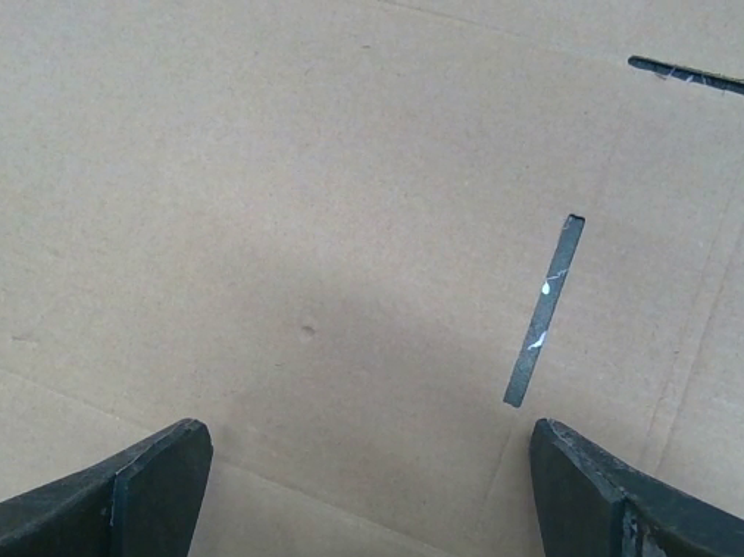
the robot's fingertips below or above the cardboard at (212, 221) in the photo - Below.
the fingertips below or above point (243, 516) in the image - Above.
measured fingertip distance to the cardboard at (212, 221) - 2.9 in.
